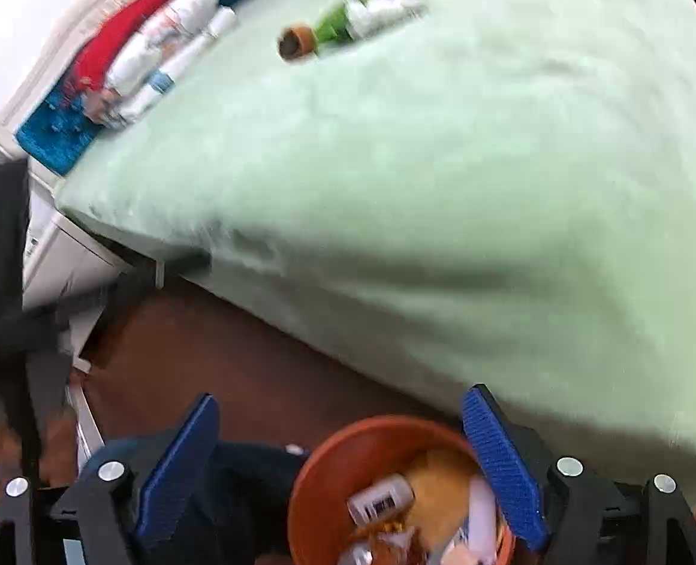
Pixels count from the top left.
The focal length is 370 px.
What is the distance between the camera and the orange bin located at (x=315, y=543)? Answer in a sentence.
Measured from the camera, the orange bin located at (x=315, y=543) is 34.3 centimeters away.
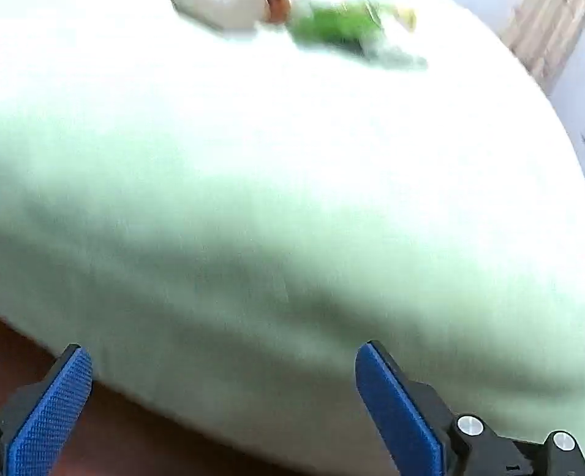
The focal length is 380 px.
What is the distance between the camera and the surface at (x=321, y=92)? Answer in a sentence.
Measured from the camera, the surface at (x=321, y=92) is 23.7 centimeters away.
